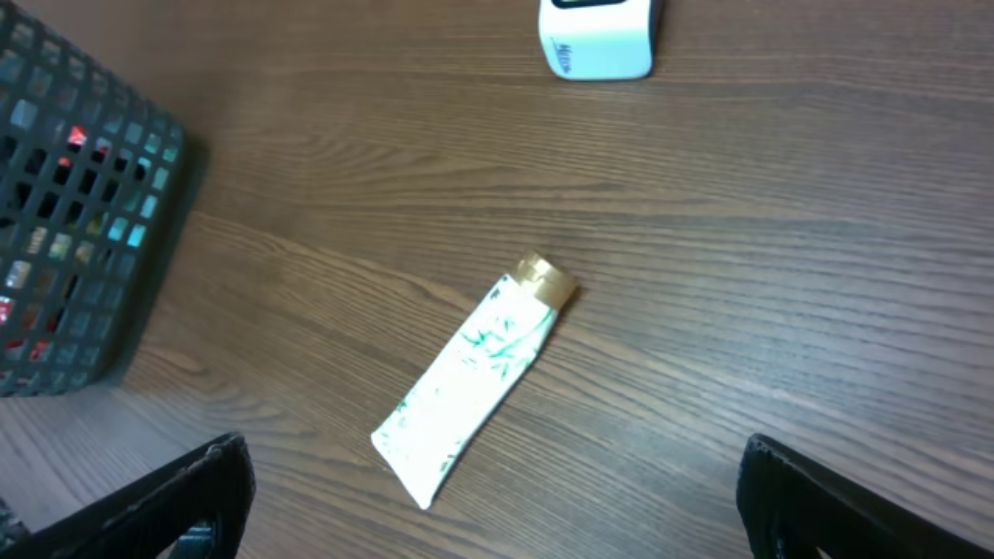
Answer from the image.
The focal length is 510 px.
Right or left: which way to slide the gripper toward the gold cap?
Right.
how far is the gold cap in front of gripper along the direction its pointing
Use centimeters. A rough figure will do.
26 centimetres.
